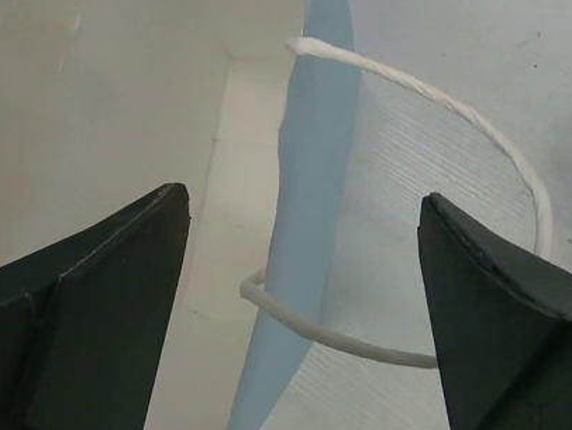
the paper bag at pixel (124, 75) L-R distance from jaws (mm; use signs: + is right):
-114
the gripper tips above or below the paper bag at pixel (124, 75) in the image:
below
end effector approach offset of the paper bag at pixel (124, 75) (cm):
15.4
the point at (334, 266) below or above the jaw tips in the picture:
below
